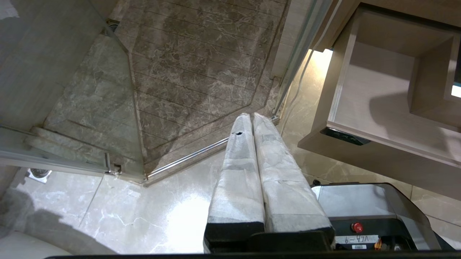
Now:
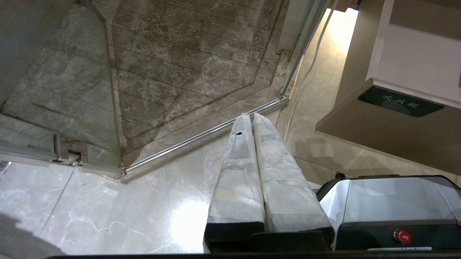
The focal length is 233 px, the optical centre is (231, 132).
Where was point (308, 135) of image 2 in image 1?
[295, 148]
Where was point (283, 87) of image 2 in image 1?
[275, 108]
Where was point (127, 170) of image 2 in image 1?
[149, 176]
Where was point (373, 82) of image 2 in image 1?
[326, 125]
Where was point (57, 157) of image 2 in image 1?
[108, 170]
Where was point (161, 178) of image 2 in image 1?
[176, 182]
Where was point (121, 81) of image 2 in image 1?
[141, 102]
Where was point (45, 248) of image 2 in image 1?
[83, 238]
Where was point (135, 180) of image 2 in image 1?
[154, 184]
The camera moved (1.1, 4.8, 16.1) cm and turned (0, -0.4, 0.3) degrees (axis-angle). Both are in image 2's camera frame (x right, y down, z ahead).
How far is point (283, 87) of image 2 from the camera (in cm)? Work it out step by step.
Match in image 1: (275, 108)
Lens distortion: small
Without the rotation = (275, 108) rotated by (0, 0.4, -0.3) degrees = (277, 108)
Parallax in y = 108 - 87 = 21 px
Pixels from centre = 108 - 132 = -24 px
Depth = (focal length * move down - pixels from centre * move ahead) / parallax = (233 * 4.8 - (-24) * 16.1) / 21 = (1118.4 - (-386.4)) / 21 = 1504.8 / 21 = 71.7 cm
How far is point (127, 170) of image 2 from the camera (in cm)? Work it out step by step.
Match in image 1: (149, 176)
Lens distortion: small
Without the rotation = (149, 176) rotated by (0, 0.4, -0.3) degrees = (151, 176)
Parallax in x = 151 - 127 = 24 px
Pixels from centre = 151 - 231 = -80 px
Depth = (focal length * move right - pixels from centre * move ahead) / parallax = (233 * 1.1 - (-80) * 16.1) / 24 = (256.3 - (-1288)) / 24 = 1544.3 / 24 = 64.3 cm
